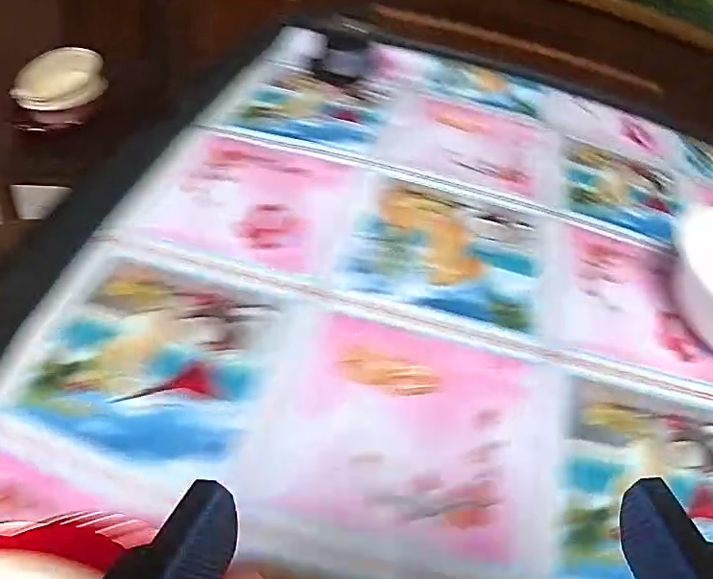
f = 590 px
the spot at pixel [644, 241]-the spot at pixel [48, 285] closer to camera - The spot at pixel [48, 285]
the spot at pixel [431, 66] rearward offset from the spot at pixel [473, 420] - 30.7 centimetres
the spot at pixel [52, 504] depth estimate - 23.9 centimetres
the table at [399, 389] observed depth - 31.0 centimetres
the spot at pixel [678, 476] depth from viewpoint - 28.5 centimetres
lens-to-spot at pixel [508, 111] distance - 55.8 centimetres
